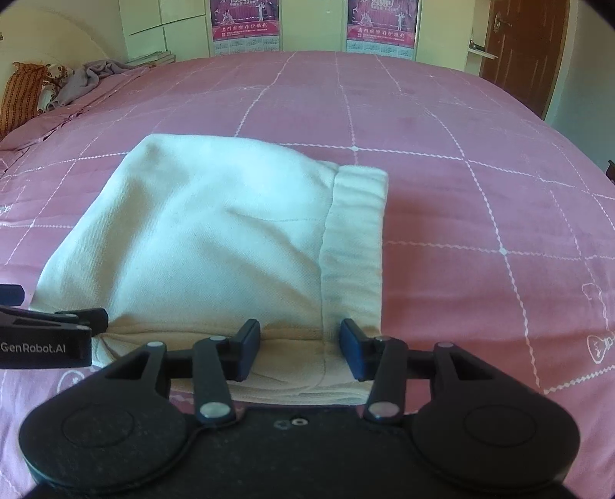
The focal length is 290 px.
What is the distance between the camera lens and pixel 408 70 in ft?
2.330

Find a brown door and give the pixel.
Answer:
(522, 50)

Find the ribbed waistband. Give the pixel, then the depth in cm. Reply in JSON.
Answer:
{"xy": [354, 245], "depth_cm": 16.3}

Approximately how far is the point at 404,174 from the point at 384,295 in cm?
16.2

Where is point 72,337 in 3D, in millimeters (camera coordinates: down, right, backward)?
(39, -118, -109)

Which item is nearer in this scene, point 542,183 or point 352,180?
point 352,180

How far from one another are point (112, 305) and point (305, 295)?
5.43 inches

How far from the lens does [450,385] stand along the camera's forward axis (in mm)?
63

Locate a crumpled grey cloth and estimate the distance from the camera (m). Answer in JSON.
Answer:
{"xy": [92, 75], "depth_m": 0.725}

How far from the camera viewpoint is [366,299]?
0.146m

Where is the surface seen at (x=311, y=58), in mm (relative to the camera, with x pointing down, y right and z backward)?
(-653, 30, -757)

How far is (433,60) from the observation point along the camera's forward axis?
1.224m

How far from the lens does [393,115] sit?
0.391m

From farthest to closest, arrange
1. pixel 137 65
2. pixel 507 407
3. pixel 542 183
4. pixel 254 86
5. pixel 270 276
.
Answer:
1. pixel 137 65
2. pixel 254 86
3. pixel 542 183
4. pixel 270 276
5. pixel 507 407

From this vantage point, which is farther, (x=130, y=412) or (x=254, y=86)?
(x=254, y=86)

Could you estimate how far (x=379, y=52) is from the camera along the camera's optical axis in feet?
4.072

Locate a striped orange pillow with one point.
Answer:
[19,96]

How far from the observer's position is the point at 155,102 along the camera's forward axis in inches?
19.99

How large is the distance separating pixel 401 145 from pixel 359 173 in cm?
18.9

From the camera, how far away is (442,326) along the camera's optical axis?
187 mm

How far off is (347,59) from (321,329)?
0.955 meters
